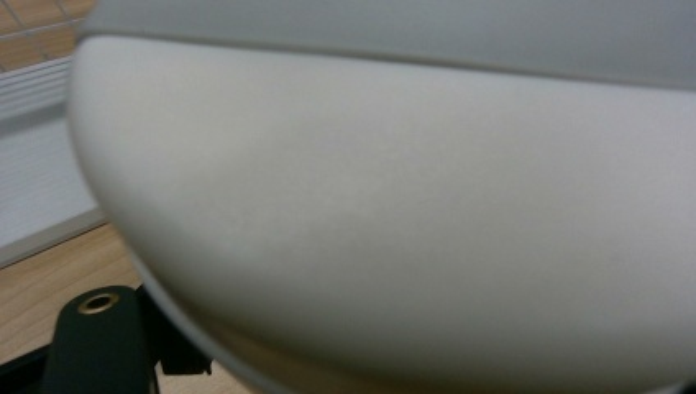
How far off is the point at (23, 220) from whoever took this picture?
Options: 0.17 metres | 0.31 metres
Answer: 0.17 metres
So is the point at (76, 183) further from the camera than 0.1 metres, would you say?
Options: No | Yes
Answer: Yes
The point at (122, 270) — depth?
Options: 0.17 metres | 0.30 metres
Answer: 0.17 metres
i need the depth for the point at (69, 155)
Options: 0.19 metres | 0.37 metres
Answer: 0.19 metres
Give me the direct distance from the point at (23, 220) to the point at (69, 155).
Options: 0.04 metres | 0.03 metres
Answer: 0.04 metres
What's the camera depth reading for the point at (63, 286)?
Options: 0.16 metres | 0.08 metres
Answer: 0.16 metres
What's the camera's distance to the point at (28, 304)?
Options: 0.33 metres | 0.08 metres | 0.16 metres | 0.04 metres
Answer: 0.16 metres
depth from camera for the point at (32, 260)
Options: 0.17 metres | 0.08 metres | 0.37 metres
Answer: 0.17 metres
